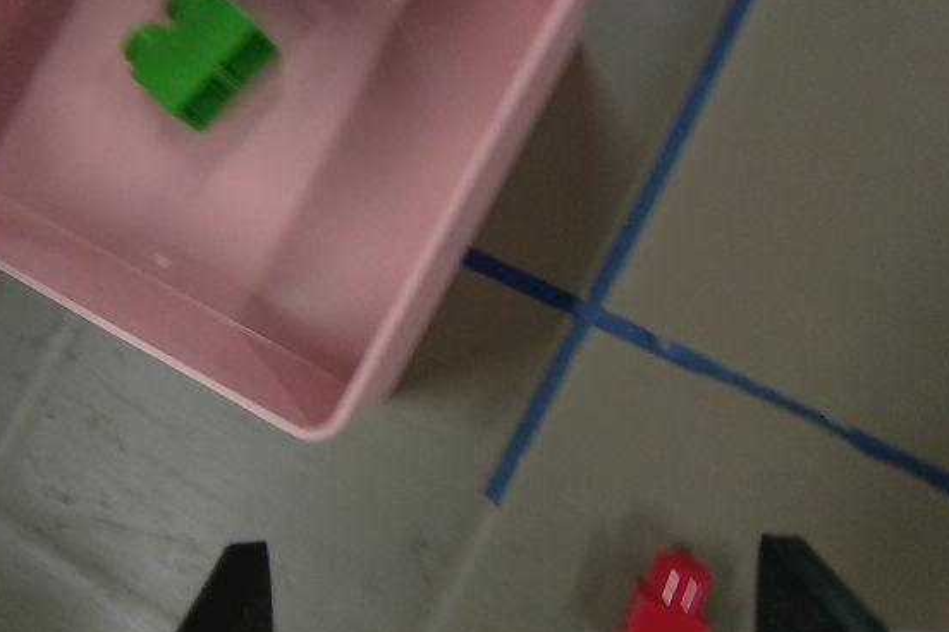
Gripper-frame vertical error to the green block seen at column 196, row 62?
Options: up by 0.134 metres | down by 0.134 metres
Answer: up by 0.134 metres
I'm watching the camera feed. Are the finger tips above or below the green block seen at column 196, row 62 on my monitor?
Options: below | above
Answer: below
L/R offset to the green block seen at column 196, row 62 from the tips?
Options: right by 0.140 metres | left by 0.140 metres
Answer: left by 0.140 metres
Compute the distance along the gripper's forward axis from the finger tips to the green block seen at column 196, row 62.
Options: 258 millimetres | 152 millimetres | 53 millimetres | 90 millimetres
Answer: 258 millimetres
